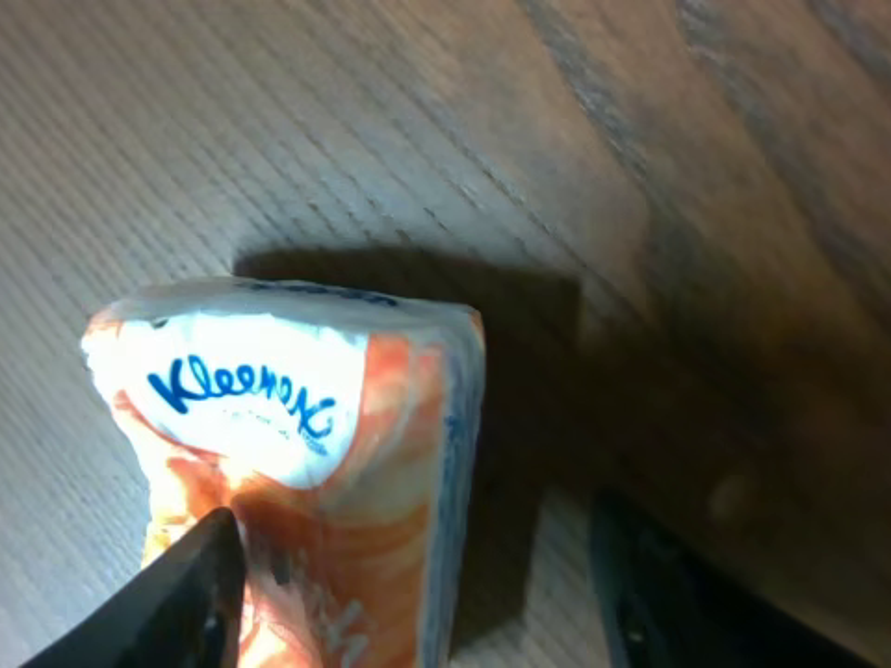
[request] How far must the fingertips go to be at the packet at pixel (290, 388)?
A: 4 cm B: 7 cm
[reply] A
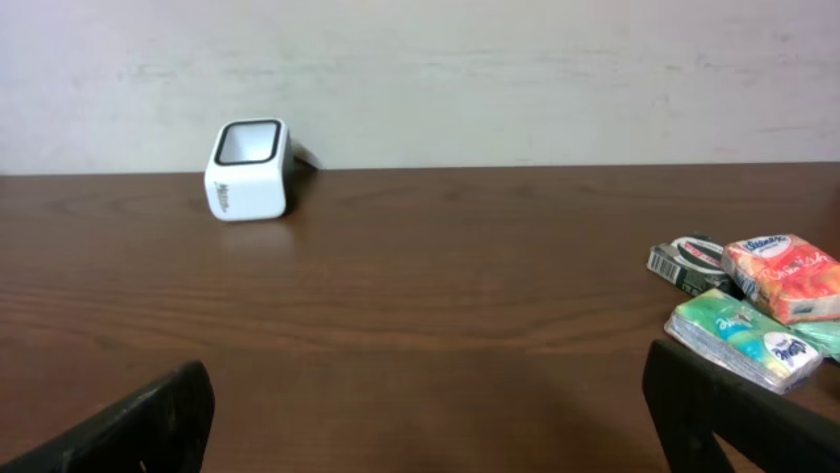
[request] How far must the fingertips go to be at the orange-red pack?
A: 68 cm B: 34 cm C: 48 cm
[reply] B
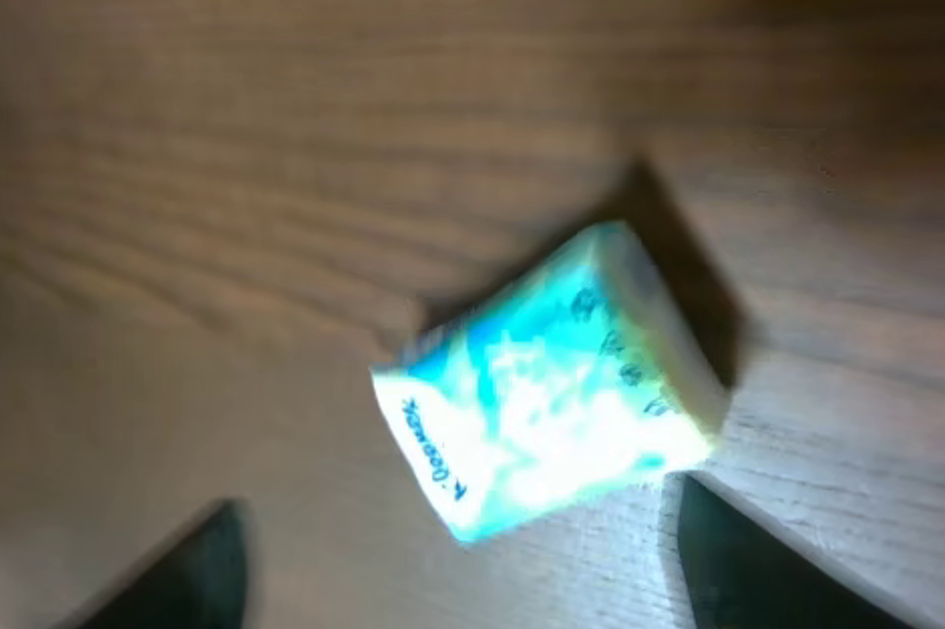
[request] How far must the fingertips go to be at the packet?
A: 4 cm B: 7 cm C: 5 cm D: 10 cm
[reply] C
